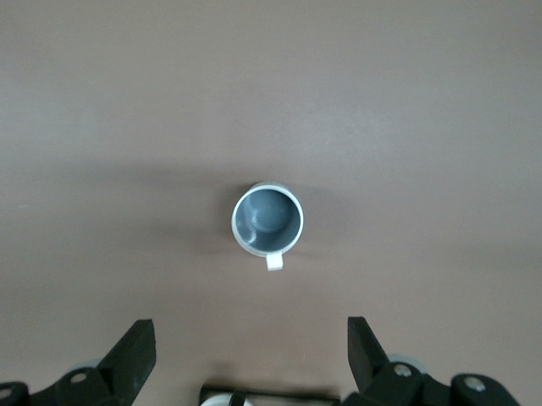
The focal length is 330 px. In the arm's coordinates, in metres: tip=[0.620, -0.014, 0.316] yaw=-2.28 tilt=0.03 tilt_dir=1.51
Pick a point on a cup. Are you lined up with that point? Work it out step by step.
Cup: at (268, 213)
Where the gripper would land: (269, 216)
Gap right in the picture ≈ -0.002 m
Gap up in the picture ≈ 0.004 m
Picture right, in the arm's axes = (cos(yaw), sin(yaw)) = (cos(-2.28), sin(-2.28)) = (-0.651, -0.759)
Picture up, in the arm's axes = (-sin(yaw), cos(yaw)) = (0.759, -0.651)
Move = gap right * picture right + gap up * picture up = -0.002 * (-0.651, -0.759) + 0.004 * (0.759, -0.651) = (0.004, -0.001) m
Target = tip + move = (0.620, -0.014) + (0.004, -0.001) = (0.624, -0.015) m
Length of the move = sqrt(0.004^2 + (-0.001)^2) = 0.004 m
Lined up (within 0.02 m)? 0.004 < 0.02, so yes
